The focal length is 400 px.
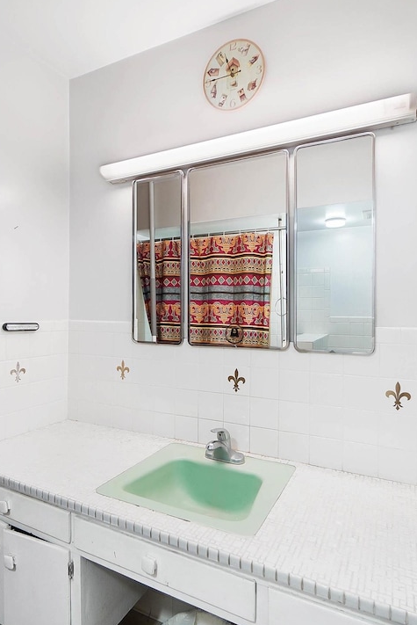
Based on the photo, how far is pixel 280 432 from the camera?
5.02ft

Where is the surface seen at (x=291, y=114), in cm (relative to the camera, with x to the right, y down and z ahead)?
(32, -76, 148)

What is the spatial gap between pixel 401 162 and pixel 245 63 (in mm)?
750

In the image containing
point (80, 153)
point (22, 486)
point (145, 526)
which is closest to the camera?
point (145, 526)

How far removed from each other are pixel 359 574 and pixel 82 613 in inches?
35.1

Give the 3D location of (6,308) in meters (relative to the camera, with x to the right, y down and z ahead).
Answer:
(-0.89, -0.02, 1.77)

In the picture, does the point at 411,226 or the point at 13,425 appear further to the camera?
the point at 13,425

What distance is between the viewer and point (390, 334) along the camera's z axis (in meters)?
1.34

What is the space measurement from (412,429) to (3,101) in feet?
6.84

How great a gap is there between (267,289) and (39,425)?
1270 mm

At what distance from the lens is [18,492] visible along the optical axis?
1405mm

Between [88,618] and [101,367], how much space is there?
37.8 inches

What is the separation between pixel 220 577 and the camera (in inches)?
40.6

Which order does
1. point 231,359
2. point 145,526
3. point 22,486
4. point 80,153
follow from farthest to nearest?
point 80,153 → point 231,359 → point 22,486 → point 145,526

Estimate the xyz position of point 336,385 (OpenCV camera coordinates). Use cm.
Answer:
(46, 26, 142)

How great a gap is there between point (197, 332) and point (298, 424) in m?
0.54

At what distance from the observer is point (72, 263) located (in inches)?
81.1

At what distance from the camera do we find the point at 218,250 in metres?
1.65

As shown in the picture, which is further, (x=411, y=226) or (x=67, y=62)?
(x=67, y=62)

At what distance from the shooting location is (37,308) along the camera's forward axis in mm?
1905

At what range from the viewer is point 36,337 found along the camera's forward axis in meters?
1.90

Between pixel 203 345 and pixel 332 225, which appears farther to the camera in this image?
pixel 203 345

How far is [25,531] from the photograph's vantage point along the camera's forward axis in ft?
4.66
